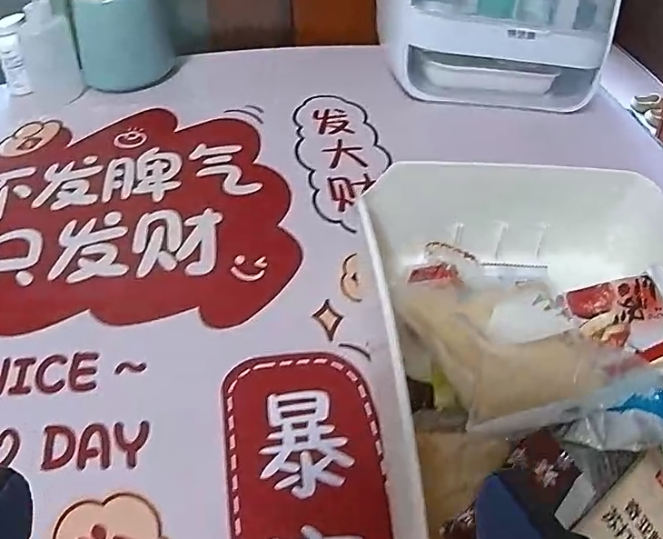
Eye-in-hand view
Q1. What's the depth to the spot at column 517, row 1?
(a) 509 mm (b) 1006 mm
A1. (a)

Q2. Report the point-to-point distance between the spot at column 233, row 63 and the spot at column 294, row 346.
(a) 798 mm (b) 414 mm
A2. (b)

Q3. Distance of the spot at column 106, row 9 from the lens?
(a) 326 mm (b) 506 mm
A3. (b)

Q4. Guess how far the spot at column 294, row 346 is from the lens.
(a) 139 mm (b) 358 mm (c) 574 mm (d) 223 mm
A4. (b)

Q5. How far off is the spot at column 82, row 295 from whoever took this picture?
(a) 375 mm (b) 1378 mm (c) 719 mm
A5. (a)

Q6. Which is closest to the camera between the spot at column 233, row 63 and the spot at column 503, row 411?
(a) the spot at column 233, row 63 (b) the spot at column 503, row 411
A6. (b)

